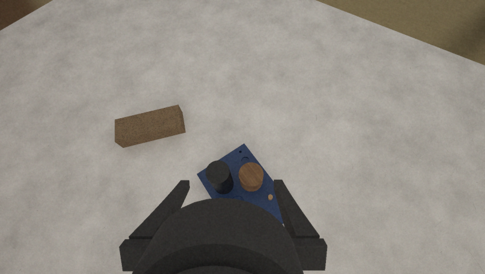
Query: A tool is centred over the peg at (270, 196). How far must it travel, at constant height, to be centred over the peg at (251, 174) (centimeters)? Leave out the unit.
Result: 3.8
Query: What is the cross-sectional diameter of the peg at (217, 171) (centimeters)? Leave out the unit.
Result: 3.0
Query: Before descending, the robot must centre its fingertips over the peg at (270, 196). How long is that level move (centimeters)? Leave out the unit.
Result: 4.6
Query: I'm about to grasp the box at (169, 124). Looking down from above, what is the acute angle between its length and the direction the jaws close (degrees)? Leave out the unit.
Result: 14
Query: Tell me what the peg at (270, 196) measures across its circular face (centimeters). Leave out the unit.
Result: 0.7
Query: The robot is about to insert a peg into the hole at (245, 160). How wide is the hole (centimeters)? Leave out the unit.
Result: 1.3
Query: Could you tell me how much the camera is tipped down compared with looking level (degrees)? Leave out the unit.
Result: 64
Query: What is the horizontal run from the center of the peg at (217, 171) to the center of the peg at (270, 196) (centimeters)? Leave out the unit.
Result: 7.2
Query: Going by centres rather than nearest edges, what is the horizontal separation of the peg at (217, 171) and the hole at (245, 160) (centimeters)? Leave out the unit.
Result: 5.0
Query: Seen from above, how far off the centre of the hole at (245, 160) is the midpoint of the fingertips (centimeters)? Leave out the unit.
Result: 7.6
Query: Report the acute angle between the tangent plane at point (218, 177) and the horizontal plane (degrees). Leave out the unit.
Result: 0
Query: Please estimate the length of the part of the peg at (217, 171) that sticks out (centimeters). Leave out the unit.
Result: 6.4
